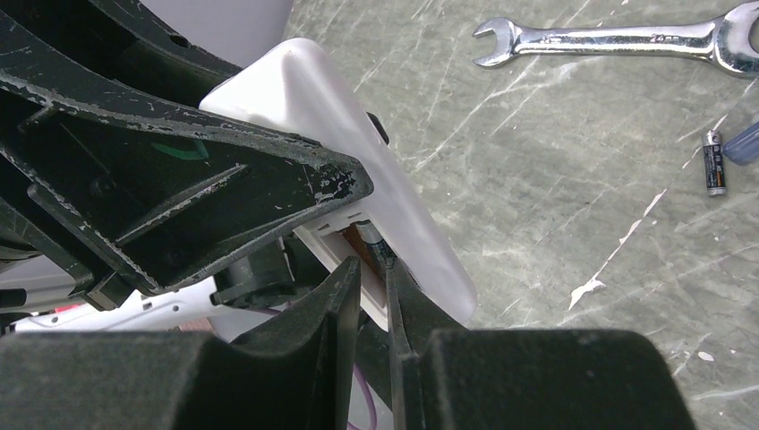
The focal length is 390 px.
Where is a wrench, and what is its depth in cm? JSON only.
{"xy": [712, 40], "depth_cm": 25.5}
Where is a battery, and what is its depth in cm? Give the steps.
Location: (712, 138)
Edge pixels: (711, 130), (716, 195)
Apparent size = √((716 - 711)² + (195 - 130)²) = 65 px
Actual size ≈ 4.3 cm
Distance from the camera = focal length × actual size / apparent size = 390 × 4.3 / 65 = 25.8 cm
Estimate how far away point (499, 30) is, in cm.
34.7
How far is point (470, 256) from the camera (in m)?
0.378
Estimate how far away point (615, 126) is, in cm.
29.8
